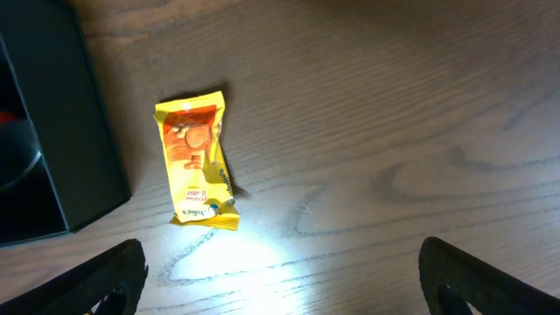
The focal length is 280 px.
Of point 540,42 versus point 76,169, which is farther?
point 540,42

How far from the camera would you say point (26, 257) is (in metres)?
0.284

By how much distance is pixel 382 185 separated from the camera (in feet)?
0.890

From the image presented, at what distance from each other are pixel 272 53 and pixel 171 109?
0.102 metres

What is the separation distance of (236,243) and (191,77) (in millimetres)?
164

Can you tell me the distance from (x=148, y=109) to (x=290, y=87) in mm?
132

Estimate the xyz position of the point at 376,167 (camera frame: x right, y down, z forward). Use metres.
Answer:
(0.094, 0.011, 0.269)

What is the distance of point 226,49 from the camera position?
25.3 cm

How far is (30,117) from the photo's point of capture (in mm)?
183

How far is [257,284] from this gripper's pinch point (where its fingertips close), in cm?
21.6

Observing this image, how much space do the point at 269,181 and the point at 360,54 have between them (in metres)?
0.142

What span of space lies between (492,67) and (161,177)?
322 mm

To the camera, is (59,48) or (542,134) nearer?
(59,48)

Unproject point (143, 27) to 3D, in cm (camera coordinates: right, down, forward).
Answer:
(-11.9, -11.4, 25.0)

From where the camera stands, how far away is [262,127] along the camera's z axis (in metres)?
0.263

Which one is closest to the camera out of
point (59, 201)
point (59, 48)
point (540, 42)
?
point (59, 201)

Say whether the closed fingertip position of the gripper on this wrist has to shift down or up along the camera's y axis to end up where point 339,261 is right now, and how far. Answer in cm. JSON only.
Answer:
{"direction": "down", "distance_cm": 7.0}

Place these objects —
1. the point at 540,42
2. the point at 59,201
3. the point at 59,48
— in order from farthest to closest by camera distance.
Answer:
the point at 540,42 > the point at 59,48 > the point at 59,201

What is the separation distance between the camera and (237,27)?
9.84 inches

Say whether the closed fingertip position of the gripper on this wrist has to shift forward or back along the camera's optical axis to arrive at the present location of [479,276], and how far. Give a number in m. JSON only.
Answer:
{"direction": "back", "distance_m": 0.027}

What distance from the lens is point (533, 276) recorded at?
28.4cm

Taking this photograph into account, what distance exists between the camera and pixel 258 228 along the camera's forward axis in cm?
27.8

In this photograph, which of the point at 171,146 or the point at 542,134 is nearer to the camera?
the point at 171,146

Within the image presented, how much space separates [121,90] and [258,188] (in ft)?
0.510

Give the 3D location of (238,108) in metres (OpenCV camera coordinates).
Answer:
(-0.036, -0.043, 0.261)

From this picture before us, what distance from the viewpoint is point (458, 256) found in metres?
0.077

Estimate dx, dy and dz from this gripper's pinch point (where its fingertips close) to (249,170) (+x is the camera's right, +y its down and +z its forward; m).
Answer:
(-0.026, -0.022, 0.175)
